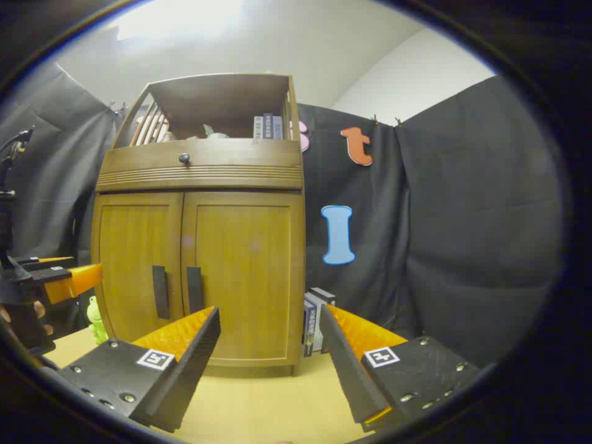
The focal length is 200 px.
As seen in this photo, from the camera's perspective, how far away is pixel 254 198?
455 mm

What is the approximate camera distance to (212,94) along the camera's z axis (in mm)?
679

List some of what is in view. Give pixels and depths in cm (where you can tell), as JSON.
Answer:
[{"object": "cabinet", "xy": [201, 179], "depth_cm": 41.6}, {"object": "green toy frog", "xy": [95, 317]}]

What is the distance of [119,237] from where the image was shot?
0.344 meters

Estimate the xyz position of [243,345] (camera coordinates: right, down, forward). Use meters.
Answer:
(-0.123, 0.360, 0.400)

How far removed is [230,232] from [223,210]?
0.060 m

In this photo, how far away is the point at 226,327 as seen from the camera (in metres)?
0.394

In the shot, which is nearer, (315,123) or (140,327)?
(140,327)

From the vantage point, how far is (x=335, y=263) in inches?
35.83

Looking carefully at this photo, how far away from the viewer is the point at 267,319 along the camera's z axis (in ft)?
1.381

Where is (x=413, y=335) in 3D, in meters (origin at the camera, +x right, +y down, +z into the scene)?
(0.709, 0.714, 0.809)

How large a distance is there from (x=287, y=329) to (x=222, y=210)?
37.0 cm

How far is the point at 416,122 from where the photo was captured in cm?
100.4

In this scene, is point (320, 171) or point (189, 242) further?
point (320, 171)

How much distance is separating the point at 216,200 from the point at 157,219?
0.156 metres

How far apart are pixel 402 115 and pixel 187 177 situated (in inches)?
60.25

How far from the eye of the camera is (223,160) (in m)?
0.437
